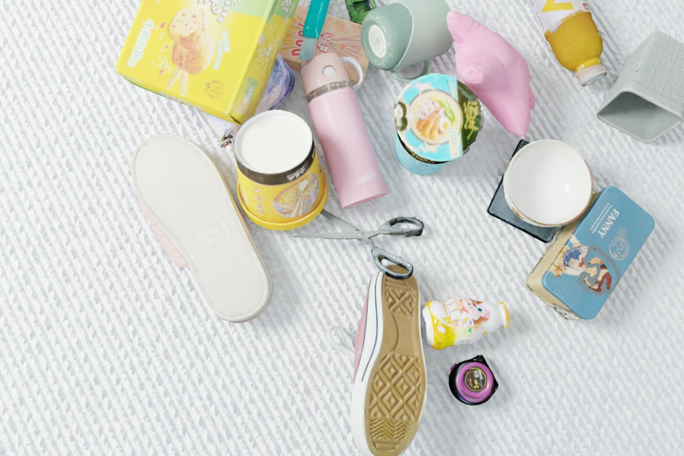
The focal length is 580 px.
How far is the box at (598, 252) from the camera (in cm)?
76.7
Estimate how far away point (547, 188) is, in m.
0.734
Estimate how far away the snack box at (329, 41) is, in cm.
81.8
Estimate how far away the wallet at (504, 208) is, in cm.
80.5
